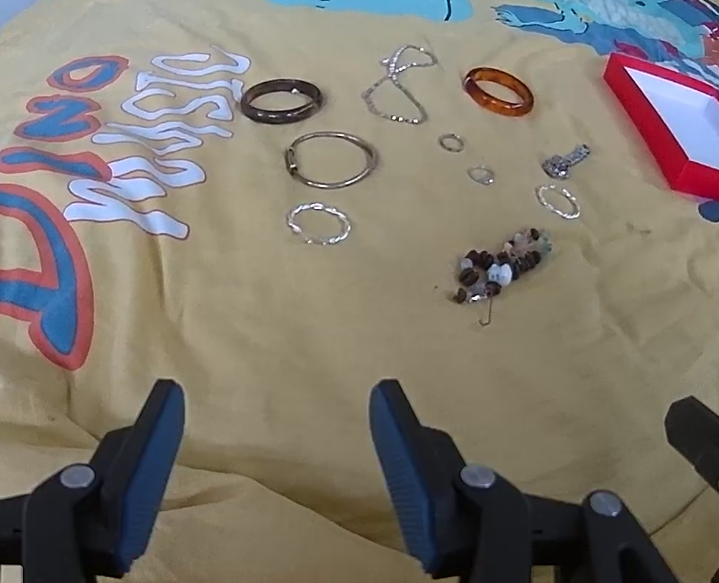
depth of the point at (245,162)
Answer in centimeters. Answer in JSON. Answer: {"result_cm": 32.1}
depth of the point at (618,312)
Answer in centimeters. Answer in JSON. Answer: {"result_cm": 27.1}
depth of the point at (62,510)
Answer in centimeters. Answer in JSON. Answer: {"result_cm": 5.7}
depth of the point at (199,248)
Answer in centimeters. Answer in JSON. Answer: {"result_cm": 26.5}
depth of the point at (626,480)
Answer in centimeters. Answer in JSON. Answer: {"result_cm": 20.5}
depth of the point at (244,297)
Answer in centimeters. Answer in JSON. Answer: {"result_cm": 25.0}
